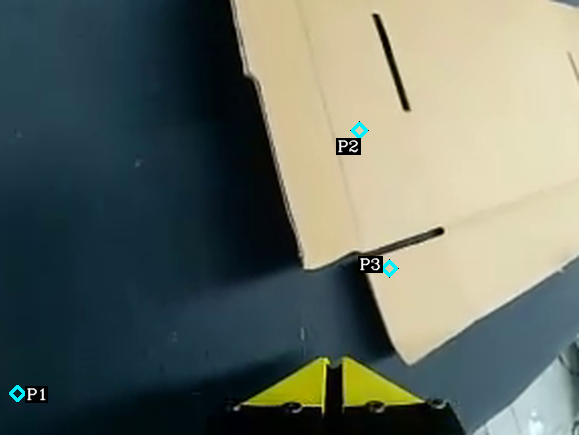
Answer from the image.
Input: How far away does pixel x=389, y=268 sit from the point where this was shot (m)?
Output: 0.134 metres
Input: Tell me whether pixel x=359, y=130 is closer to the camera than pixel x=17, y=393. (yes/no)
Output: no
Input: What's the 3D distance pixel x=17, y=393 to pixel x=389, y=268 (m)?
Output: 0.117 metres
